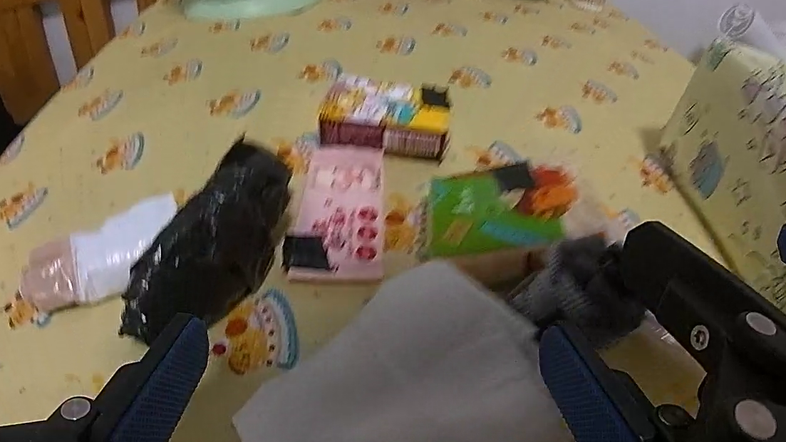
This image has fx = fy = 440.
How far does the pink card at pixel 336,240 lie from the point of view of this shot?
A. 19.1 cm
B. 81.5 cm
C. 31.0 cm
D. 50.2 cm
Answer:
A
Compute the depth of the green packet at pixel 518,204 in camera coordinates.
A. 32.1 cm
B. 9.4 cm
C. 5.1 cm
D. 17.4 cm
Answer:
D
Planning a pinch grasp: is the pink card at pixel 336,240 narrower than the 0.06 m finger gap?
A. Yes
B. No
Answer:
A
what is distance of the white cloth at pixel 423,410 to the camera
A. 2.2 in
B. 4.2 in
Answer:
B
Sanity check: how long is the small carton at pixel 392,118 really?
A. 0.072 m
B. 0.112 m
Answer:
A
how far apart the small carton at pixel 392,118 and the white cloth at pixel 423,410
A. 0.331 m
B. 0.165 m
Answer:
B
